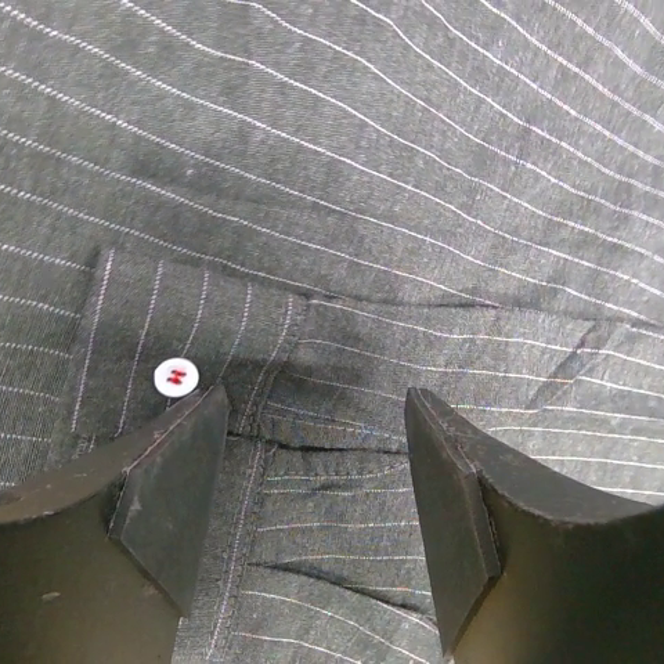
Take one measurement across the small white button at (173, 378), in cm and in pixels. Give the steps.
Actual size ≈ 1.1 cm
Endpoints: (154, 378), (198, 378)
Size in the image = 198 − 154 = 44 px
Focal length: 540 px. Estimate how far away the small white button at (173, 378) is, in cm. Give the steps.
Distance from the camera = focal length × actual size ÷ size in the image = 540 × 1.1 ÷ 44 = 13.5 cm
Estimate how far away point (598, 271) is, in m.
0.201
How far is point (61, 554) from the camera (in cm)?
6.4
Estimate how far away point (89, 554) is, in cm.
7.1
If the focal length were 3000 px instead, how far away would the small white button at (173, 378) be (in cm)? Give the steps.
Distance from the camera = focal length × actual size ÷ size in the image = 3000 × 1.1 ÷ 44 = 75.0 cm
